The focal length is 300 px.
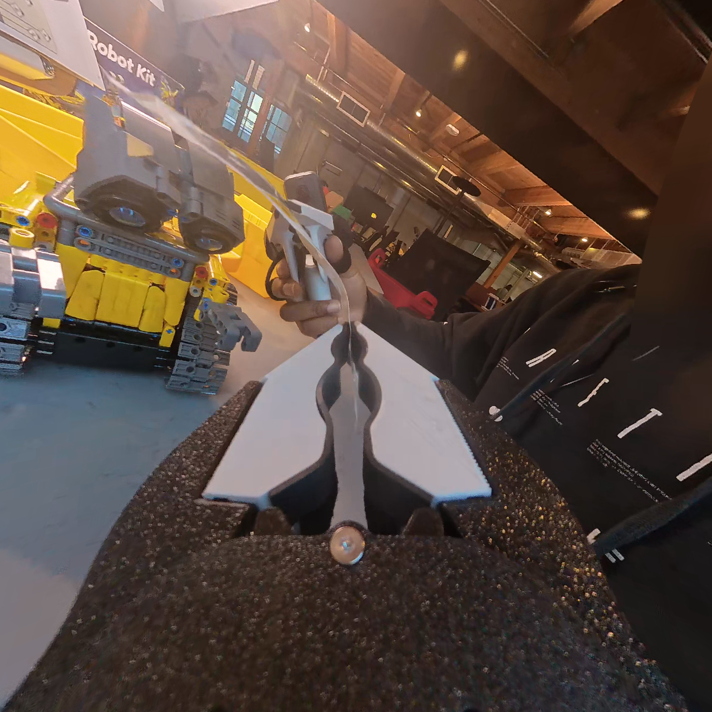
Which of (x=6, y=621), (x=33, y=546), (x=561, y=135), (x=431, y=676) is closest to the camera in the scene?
(x=431, y=676)

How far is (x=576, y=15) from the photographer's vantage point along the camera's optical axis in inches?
107.74

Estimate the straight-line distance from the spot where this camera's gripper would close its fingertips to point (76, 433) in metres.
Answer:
0.185

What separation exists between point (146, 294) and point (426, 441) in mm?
221

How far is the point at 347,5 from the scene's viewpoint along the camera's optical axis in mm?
2907

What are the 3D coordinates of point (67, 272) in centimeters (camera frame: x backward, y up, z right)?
(-18.4, 5.2, -17.8)

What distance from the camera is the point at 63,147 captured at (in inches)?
16.98

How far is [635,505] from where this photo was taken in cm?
21.1

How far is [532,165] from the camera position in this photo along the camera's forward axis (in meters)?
3.629

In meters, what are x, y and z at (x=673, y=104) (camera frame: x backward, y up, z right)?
(-2.866, 2.411, 3.048)

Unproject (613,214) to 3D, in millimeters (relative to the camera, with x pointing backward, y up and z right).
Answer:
(-3854, 1825, 3327)

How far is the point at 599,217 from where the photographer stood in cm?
394.5

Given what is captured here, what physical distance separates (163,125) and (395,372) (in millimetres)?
200

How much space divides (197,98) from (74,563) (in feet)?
8.544

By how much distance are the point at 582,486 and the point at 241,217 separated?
1.089ft

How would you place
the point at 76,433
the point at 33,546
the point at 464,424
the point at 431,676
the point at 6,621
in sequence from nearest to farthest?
the point at 431,676
the point at 464,424
the point at 6,621
the point at 33,546
the point at 76,433

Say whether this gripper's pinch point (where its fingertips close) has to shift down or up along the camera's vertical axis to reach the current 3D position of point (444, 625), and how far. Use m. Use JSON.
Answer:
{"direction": "down", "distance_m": 0.053}

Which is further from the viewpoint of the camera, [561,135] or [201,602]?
[561,135]

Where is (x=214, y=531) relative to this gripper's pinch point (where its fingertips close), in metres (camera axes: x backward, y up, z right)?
(0.095, -0.048, -0.027)

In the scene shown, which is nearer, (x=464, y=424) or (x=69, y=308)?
(x=464, y=424)

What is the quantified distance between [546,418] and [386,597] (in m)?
0.307

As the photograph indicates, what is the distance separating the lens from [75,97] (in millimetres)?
461

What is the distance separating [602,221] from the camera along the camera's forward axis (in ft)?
13.035

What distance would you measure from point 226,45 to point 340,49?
3013mm

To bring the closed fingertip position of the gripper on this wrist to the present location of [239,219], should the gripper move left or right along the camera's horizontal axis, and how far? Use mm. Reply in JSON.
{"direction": "left", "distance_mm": 80}

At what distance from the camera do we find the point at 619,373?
0.266m
